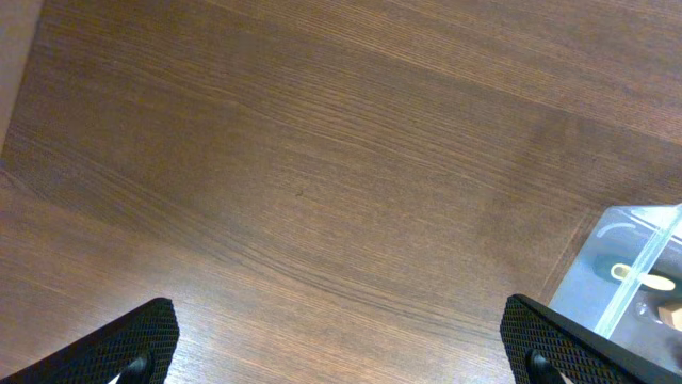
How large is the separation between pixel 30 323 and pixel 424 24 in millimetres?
582

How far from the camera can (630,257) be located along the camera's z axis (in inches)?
14.23

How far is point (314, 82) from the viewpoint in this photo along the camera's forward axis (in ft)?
1.271

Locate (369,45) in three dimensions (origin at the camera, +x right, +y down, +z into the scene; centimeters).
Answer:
(3.0, -16.4, 38.3)

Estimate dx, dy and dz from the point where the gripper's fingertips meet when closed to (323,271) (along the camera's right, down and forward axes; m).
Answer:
(-0.020, 0.054, 0.292)

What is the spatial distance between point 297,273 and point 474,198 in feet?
0.694

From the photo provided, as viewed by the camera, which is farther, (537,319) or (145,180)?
(145,180)

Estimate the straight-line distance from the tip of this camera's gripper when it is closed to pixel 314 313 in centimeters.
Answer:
31.1

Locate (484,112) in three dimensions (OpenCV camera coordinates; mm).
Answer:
(154, -87, 374)

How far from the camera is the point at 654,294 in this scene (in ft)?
1.186

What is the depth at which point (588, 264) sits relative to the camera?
0.366m

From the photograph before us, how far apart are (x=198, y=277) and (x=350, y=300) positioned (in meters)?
0.176

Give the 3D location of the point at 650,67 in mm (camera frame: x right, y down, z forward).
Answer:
(325, -132, 361)

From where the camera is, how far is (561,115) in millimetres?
368

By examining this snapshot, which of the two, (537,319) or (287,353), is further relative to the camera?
(287,353)

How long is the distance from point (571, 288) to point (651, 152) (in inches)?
6.55

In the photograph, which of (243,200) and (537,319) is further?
(243,200)

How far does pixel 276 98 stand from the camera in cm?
39.1

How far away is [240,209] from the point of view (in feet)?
1.293

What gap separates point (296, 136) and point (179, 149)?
0.139 metres

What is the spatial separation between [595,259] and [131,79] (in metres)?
0.558

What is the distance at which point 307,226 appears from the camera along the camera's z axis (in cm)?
38.8

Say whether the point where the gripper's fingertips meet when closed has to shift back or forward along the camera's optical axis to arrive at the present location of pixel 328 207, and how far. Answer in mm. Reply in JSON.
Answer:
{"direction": "forward", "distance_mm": 291}

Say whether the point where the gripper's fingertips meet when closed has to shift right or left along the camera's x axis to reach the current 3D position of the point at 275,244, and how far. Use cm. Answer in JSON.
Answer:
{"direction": "left", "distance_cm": 7.4}

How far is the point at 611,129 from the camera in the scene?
36.4cm
